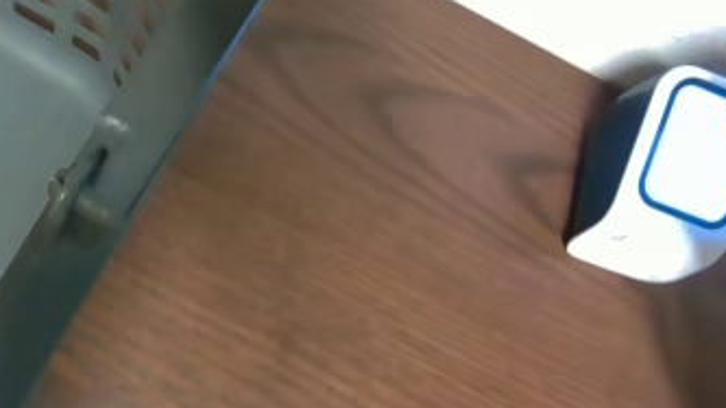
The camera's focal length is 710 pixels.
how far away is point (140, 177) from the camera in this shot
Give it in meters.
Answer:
0.150 meters
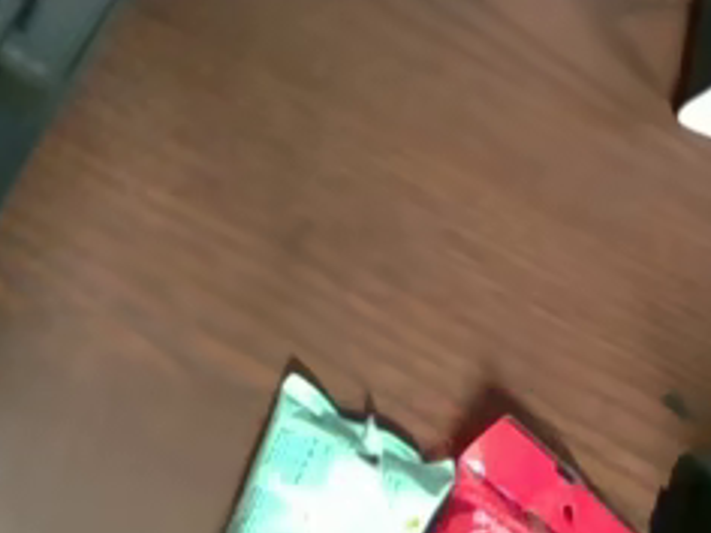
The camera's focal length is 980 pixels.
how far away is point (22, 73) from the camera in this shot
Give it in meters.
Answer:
0.143 meters
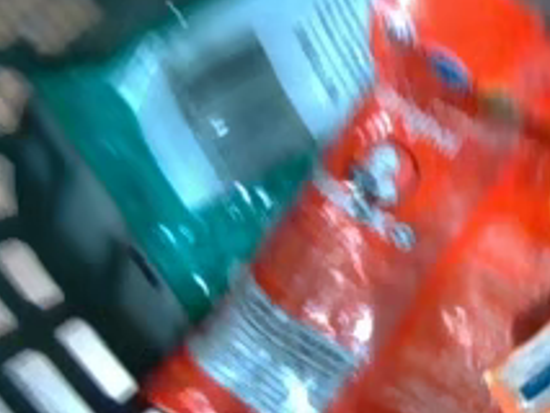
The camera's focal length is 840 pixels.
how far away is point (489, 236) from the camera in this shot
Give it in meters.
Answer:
0.221 meters
